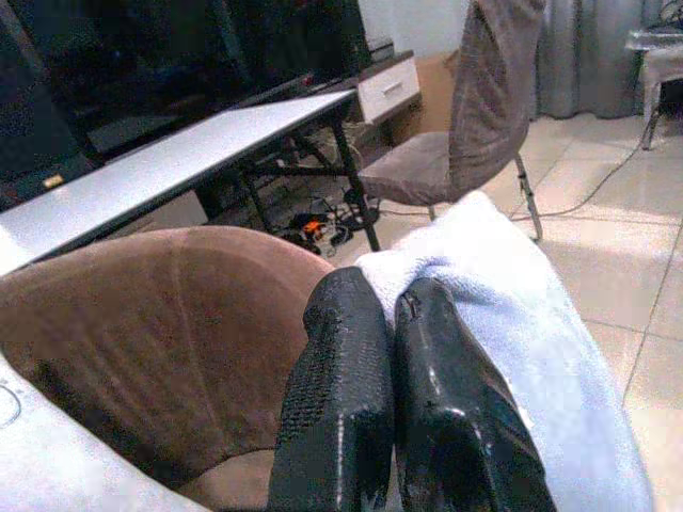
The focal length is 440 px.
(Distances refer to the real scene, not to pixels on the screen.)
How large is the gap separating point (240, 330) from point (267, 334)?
45 mm

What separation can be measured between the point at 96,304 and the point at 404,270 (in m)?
0.652

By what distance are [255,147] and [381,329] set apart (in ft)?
3.289

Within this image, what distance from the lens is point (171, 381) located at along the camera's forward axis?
634mm

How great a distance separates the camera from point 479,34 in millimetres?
954

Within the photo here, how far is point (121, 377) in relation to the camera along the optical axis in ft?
2.043

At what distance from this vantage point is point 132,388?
627mm

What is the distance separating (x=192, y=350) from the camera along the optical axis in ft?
2.050

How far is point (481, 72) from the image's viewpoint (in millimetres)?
1015

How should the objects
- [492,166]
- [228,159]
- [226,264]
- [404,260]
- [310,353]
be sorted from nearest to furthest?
[310,353] < [404,260] < [226,264] < [228,159] < [492,166]

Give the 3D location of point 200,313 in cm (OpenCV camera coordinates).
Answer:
(-20.2, 8.1, 61.5)

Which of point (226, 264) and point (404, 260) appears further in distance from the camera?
point (226, 264)

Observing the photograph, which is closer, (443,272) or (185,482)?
(443,272)

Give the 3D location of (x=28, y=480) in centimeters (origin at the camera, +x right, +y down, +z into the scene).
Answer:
(-29.3, 20.9, 40.7)

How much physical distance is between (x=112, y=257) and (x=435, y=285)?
2.215ft

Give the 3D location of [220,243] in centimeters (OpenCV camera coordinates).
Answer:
(-18.4, -1.8, 64.9)

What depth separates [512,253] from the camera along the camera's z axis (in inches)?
4.42

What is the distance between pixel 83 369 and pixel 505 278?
2.190 ft

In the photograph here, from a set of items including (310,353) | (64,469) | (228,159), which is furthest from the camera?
(228,159)

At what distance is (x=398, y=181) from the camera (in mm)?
1339

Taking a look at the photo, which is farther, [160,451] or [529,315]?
[160,451]

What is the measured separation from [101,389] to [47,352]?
0.090 meters

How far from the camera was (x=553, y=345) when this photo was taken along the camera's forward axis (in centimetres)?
10.7
